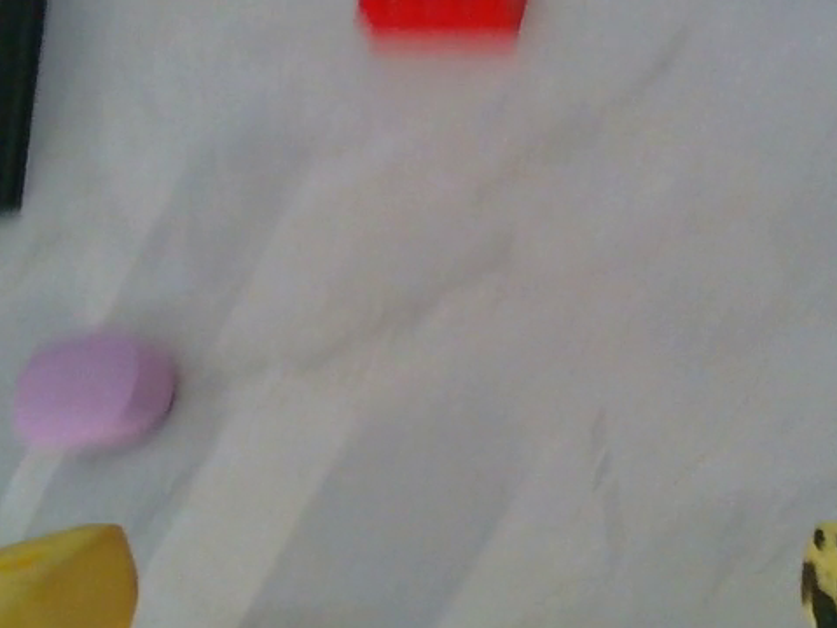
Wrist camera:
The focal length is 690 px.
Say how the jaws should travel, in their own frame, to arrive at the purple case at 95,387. Left: 13.1 cm, down: 6.2 cm and forward: 13.6 cm.
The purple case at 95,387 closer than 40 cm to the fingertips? Yes.
